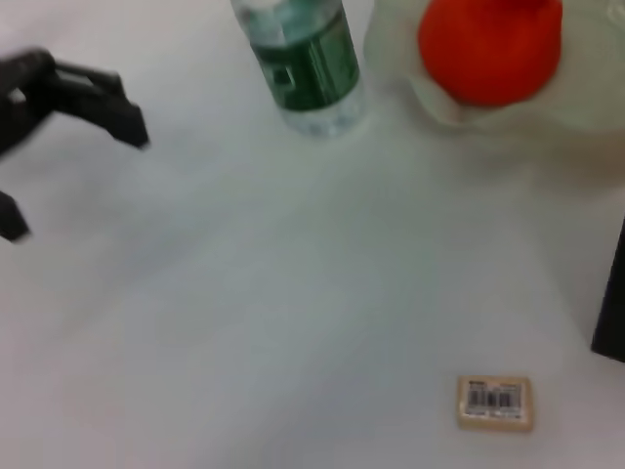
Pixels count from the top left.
**Question:** The spot at pixel (445, 313) is how far from the camera?
a. 30.6 centimetres
b. 17.2 centimetres
**Answer:** a

**Question:** distance camera the spot at pixel (354, 277)
a. 16.4 centimetres
b. 33.2 centimetres
c. 4.0 centimetres
d. 8.1 centimetres
**Answer:** b

**Question:** Now find how far the spot at pixel (445, 313) is from the spot at pixel (111, 384).
a. 12.1 centimetres
b. 4.9 centimetres
c. 7.7 centimetres
d. 18.8 centimetres
**Answer:** d

**Question:** At what distance from the camera does the spot at pixel (603, 358) appear?
a. 17.3 centimetres
b. 27.4 centimetres
**Answer:** b

